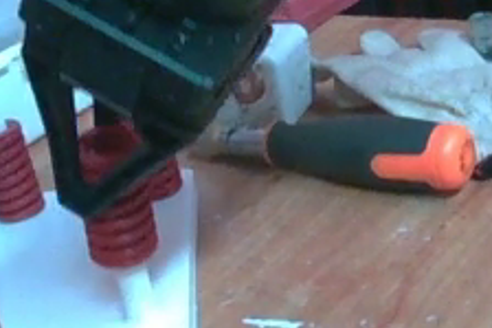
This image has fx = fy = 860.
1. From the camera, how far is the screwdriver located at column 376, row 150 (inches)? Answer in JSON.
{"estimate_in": 17.6}
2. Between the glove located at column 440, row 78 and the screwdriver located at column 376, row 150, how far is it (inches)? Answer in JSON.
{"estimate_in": 4.5}
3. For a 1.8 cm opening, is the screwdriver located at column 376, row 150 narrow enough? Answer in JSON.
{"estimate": false}
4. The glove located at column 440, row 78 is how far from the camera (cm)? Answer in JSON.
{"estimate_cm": 53.0}
